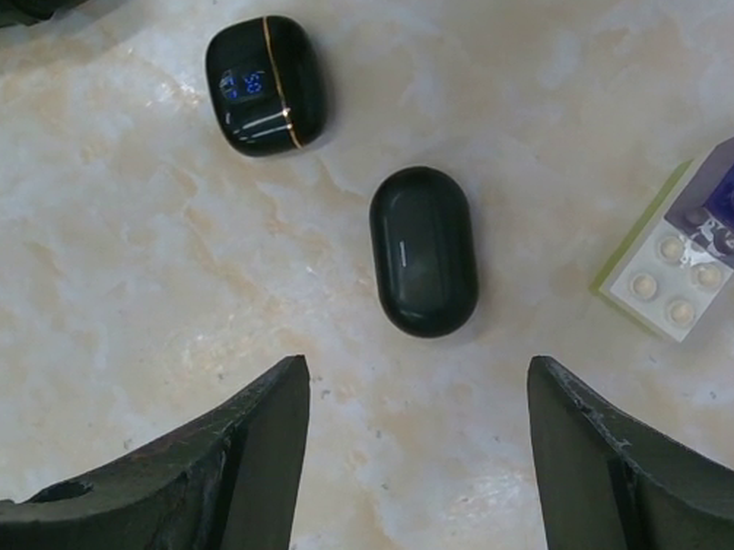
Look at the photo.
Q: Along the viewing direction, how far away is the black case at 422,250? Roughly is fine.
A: It's roughly 24 cm from the lens.
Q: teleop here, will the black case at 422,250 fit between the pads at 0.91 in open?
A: no
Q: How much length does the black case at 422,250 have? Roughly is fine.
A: Roughly 7 cm.
